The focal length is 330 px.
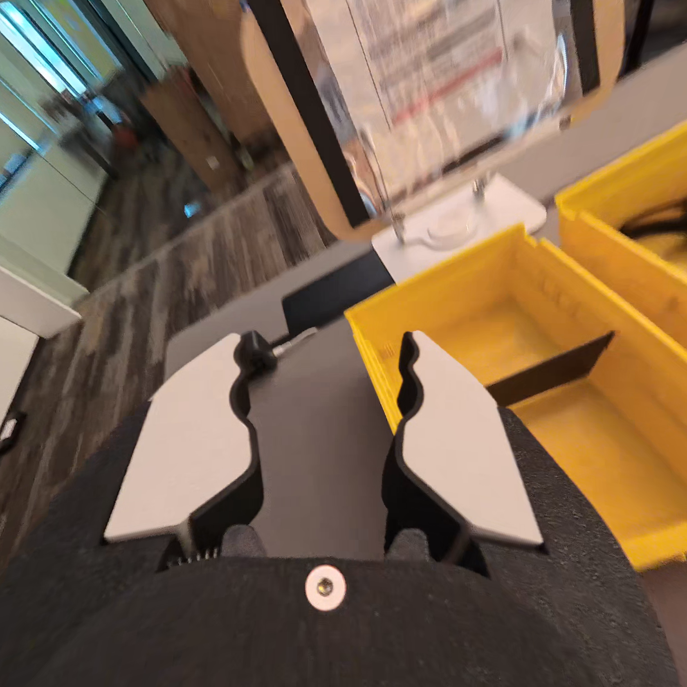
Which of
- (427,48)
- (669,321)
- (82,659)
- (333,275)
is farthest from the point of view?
(333,275)

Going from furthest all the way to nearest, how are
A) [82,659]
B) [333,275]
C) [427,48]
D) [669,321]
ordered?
[333,275] → [427,48] → [669,321] → [82,659]

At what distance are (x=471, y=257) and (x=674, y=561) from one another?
12.11 inches

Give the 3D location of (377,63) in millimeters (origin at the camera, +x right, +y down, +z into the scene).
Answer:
(31, -267, 329)

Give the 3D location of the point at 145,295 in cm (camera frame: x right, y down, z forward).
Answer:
(-152.5, -36.6, 247.3)

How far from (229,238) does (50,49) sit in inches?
205.93

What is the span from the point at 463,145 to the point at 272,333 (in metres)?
0.378

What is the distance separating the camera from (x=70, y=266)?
354.6 cm

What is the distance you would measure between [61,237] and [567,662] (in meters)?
4.773

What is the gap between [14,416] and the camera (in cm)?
216.5

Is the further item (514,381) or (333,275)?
(333,275)

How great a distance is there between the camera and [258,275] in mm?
1990

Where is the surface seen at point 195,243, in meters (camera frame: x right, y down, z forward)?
(-1.173, -0.781, 2.579)

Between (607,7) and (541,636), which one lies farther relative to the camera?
(607,7)

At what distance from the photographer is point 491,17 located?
1.072 feet

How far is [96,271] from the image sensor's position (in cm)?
317.9

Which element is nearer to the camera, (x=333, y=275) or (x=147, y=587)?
(x=147, y=587)

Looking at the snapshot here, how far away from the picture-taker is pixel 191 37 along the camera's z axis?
2.194 meters

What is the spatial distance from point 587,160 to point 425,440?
2.024 feet

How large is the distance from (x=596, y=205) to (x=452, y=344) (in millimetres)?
209

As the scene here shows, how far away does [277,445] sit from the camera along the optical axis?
1.457 feet

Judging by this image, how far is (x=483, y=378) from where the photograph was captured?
15.37 inches

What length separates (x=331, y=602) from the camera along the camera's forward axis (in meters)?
0.049
